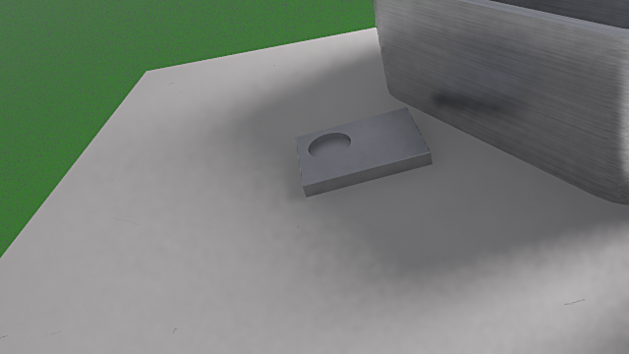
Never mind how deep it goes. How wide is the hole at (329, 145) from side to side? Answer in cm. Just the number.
2.9
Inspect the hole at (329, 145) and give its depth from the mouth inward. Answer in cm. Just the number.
0.4
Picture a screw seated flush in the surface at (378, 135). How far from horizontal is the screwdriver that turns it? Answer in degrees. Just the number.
90
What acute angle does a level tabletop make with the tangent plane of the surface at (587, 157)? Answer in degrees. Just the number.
90
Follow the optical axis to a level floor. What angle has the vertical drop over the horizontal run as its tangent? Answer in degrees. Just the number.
36
